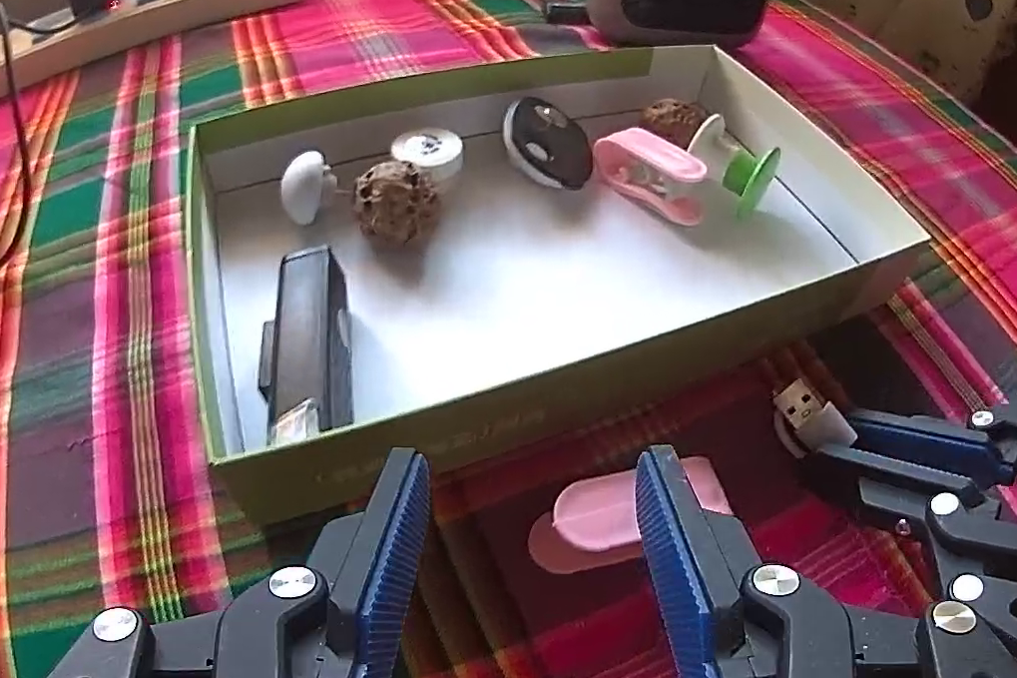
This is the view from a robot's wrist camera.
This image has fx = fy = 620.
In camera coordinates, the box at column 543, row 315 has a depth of 20.0 centimetres.
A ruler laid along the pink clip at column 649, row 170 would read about 4.6 centimetres.
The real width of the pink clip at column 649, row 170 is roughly 2.7 centimetres.
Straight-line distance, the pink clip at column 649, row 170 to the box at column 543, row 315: 7.5 centimetres.
